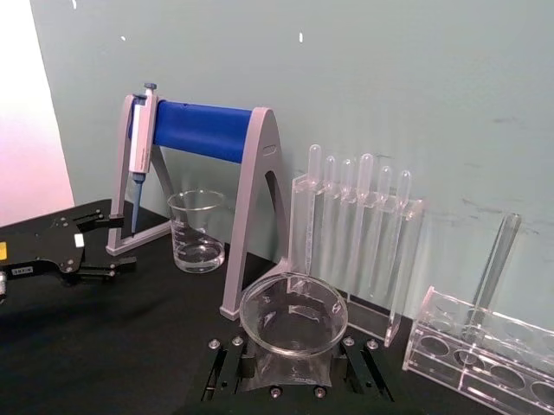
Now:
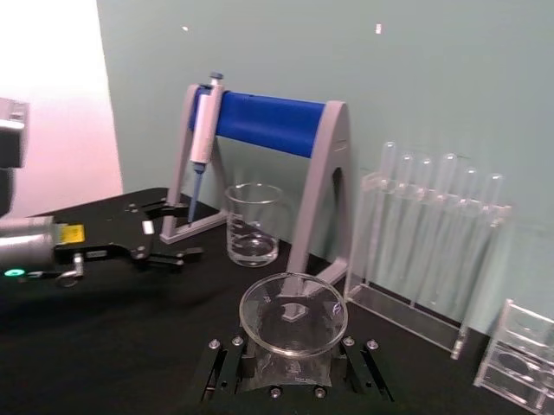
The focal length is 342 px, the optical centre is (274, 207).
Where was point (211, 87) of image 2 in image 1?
[145, 97]
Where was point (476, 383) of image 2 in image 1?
[404, 367]
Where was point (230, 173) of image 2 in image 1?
[177, 182]
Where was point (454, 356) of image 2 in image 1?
[386, 344]
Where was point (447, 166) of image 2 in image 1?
[365, 165]
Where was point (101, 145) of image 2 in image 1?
[46, 158]
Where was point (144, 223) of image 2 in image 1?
[76, 236]
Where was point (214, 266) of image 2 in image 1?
[159, 275]
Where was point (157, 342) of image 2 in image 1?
[95, 355]
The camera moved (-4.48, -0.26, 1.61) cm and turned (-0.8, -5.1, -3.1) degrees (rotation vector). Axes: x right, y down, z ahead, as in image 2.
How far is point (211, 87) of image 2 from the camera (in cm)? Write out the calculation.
Match in image 1: (145, 97)
Lens distortion: small
Corrected for the turn = (145, 97) rotated by (0.8, 5.1, 3.1) degrees = (184, 89)
Disparity in x = 184 - 211 = -27 px
Pixels from centre = 184 - 274 = -90 px
Depth = (focal length * move right - pixels from centre * move ahead) / disparity = (342 * (-4.48) - (-90) * 1.61) / (-27) = (-1532.16 - (-144.9)) / (-27) = -1387.26 / (-27) = 51.4 cm
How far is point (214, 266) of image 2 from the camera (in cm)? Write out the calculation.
Match in image 1: (159, 275)
Lens distortion: small
Corrected for the turn = (159, 275) rotated by (0.8, 5.1, 3.1) degrees = (189, 263)
Disparity in x = 189 - 214 = -25 px
Pixels from centre = 189 - 274 = -85 px
Depth = (focal length * move right - pixels from centre * move ahead) / disparity = (342 * (-4.48) - (-85) * 1.61) / (-25) = (-1532.16 - (-136.85)) / (-25) = -1395.31 / (-25) = 55.8 cm
